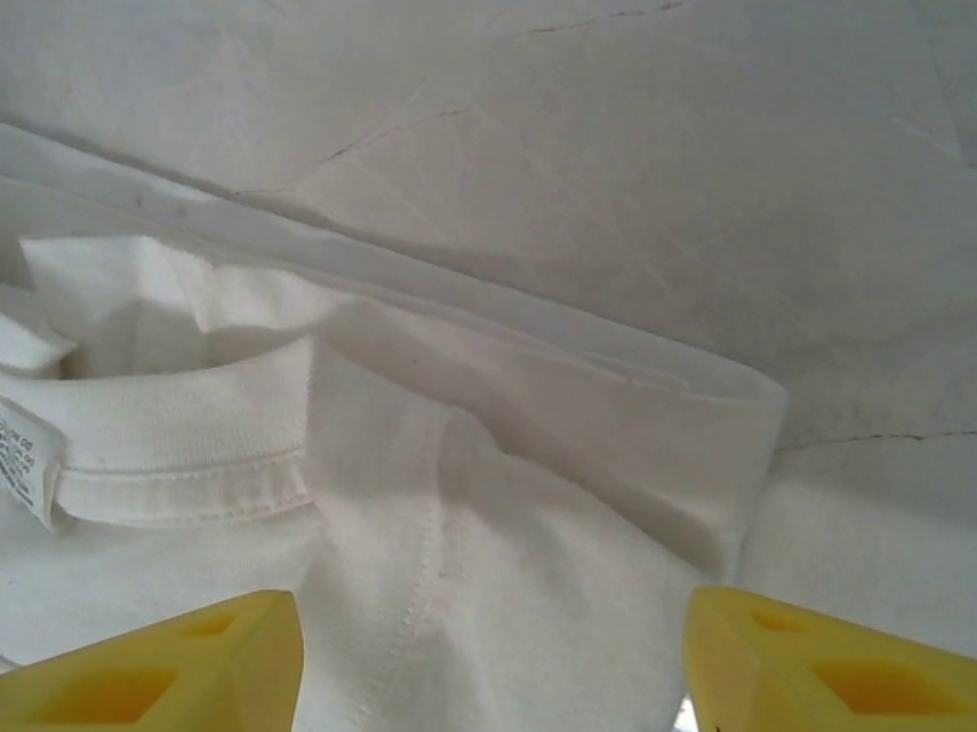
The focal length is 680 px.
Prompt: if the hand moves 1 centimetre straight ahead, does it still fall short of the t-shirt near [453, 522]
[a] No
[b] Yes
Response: [b]

